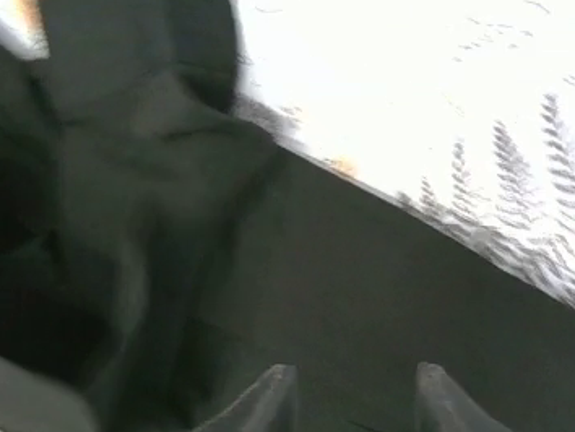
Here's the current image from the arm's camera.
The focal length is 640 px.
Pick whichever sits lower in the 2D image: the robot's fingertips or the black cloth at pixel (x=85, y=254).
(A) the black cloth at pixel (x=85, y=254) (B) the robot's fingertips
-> (B)
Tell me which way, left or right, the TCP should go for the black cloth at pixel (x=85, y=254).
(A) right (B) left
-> (B)
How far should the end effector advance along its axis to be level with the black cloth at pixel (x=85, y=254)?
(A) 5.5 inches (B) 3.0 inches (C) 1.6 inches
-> (A)
